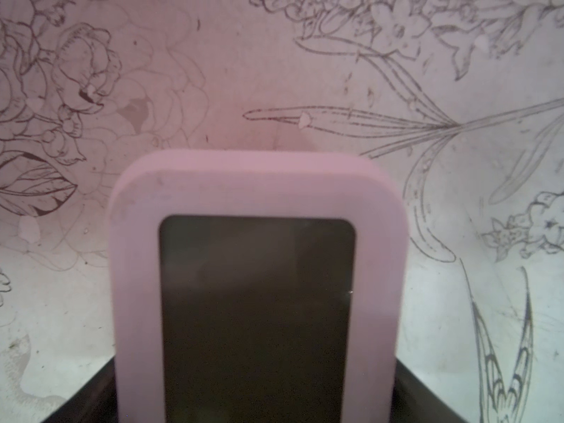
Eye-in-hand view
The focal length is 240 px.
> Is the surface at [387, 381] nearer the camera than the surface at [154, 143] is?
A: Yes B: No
A
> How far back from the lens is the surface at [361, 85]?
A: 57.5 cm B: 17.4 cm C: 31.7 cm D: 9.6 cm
D
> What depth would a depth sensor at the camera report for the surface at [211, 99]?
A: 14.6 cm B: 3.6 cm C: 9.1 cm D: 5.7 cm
C
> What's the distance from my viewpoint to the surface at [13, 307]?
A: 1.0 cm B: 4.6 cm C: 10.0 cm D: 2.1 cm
C
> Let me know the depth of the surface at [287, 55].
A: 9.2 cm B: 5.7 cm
A
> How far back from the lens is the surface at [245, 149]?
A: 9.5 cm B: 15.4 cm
A
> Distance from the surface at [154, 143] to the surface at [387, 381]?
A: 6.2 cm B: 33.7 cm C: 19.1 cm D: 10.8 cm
D
